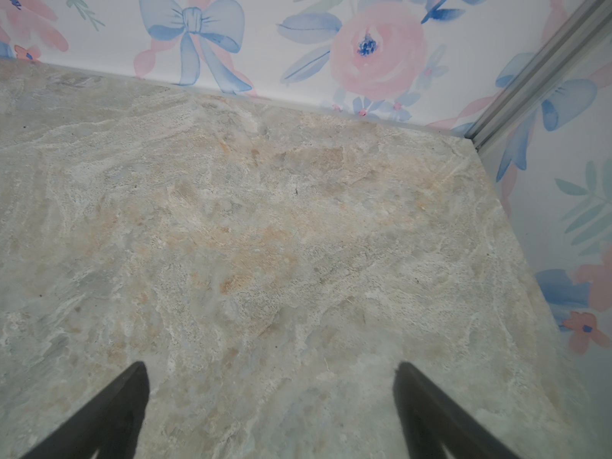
**Which is closest to the camera between point (x=2, y=140) and point (x=548, y=160)? Use a full sentence.**
Between point (x=548, y=160) and point (x=2, y=140), the nearer to the camera turns out to be point (x=2, y=140).

**Point (x=244, y=434) is how far from the camera? Use a full sentence.**
The z-distance from the camera to point (x=244, y=434) is 8.0 inches.

**Which has the lower depth value, point (x=434, y=135) or point (x=356, y=327)? Use a full sentence.**
When point (x=434, y=135) and point (x=356, y=327) are compared by distance to the camera, the closer is point (x=356, y=327).

